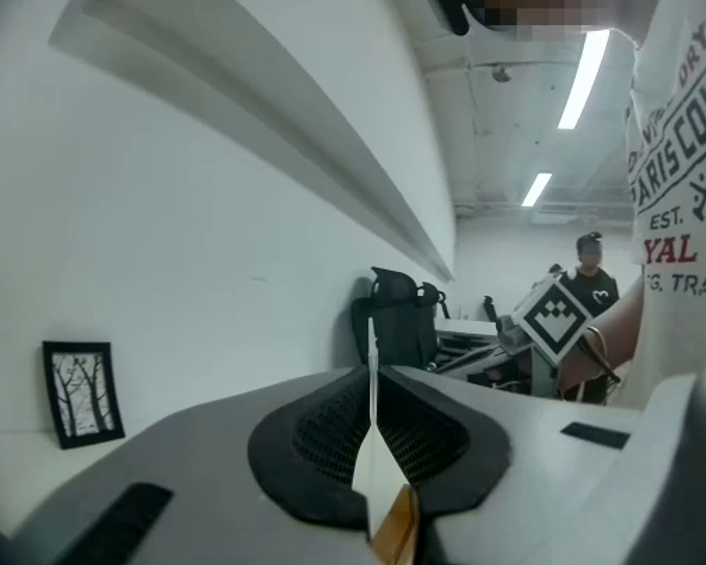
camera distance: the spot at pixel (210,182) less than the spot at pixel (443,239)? yep
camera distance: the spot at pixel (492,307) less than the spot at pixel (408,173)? nope
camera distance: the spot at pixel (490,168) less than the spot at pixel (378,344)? nope
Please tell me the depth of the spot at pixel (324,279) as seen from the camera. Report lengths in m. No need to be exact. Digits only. 0.71
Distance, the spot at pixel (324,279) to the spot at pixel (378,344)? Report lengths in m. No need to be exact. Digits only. 0.37
